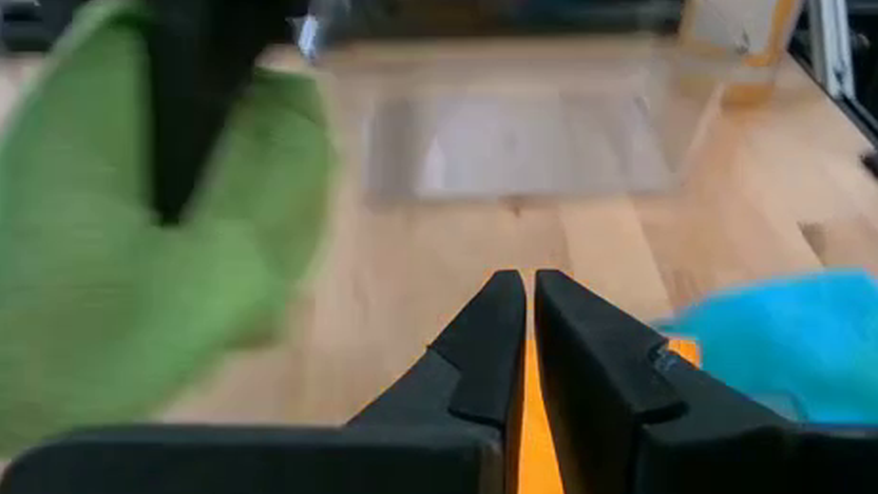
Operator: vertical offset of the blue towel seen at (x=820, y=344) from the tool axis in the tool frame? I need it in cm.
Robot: Down by 9.0cm
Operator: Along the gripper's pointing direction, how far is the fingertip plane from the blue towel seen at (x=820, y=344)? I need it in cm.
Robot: 12.7cm
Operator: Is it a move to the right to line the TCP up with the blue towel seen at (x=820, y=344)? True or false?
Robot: True
